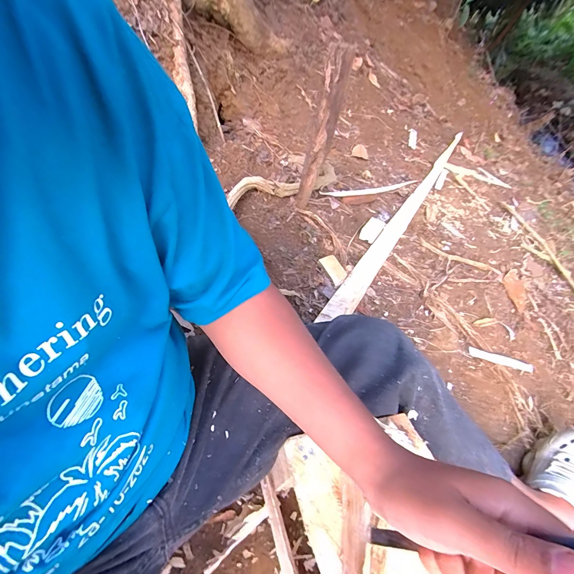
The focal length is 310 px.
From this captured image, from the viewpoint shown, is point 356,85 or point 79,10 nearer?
point 79,10

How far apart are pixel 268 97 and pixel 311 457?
1273 millimetres

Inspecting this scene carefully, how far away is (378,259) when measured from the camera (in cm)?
86.4

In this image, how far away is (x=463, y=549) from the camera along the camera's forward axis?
0.174 m

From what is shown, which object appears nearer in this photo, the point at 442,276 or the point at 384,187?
the point at 442,276

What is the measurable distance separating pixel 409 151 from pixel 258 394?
1.467 metres

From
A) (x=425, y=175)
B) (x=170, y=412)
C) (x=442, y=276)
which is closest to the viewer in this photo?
(x=170, y=412)

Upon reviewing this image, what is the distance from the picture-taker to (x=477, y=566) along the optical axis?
187mm

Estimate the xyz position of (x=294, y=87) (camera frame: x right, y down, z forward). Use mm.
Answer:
(32, -869, 1326)

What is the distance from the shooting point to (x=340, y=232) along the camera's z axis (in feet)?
2.980

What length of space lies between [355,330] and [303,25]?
1.783 m

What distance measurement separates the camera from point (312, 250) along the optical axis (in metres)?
0.846

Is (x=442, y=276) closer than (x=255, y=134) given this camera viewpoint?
Yes

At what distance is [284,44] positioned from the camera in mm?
1321

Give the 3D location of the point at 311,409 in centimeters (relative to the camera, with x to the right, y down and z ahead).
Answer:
(2.1, 10.5, 26.2)

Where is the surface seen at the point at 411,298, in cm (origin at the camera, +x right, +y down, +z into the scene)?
(32.3, 3.0, 79.4)

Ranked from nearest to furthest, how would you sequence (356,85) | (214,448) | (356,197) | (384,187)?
(214,448) < (356,197) < (384,187) < (356,85)

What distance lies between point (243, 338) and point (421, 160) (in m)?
1.464

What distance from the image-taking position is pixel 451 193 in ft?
4.023

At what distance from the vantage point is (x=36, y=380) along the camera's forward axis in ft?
0.568

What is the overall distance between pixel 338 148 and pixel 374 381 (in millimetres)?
1130

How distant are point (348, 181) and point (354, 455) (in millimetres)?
985

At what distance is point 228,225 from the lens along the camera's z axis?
0.917 feet
